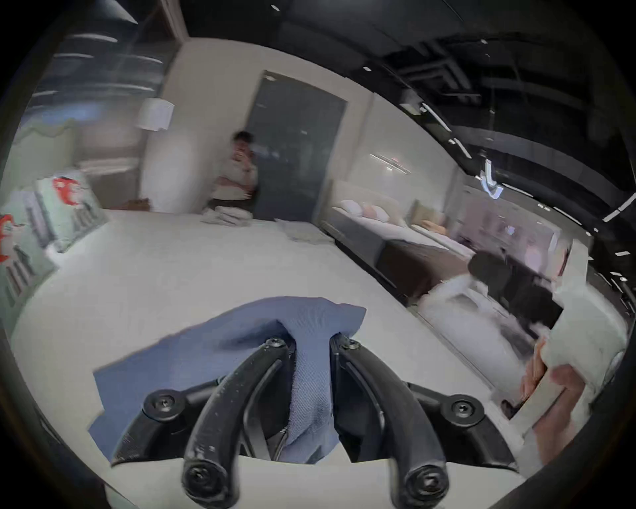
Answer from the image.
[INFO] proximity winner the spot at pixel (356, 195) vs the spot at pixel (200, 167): the spot at pixel (200, 167)
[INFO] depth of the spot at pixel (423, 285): 1.50 meters
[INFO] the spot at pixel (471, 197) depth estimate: 4.72 meters
